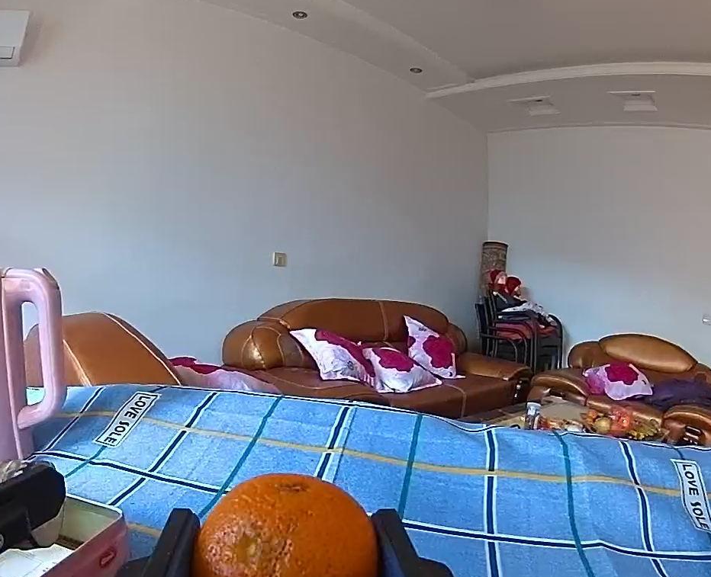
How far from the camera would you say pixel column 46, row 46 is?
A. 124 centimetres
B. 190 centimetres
B.
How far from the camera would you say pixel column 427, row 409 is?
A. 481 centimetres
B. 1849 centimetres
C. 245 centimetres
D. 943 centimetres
C.
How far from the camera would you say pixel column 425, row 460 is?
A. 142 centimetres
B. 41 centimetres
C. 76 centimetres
B.
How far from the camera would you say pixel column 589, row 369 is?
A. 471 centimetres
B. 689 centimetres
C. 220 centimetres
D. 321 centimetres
D.
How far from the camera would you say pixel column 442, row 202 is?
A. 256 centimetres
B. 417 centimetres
B.
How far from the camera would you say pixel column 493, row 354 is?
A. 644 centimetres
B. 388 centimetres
B.
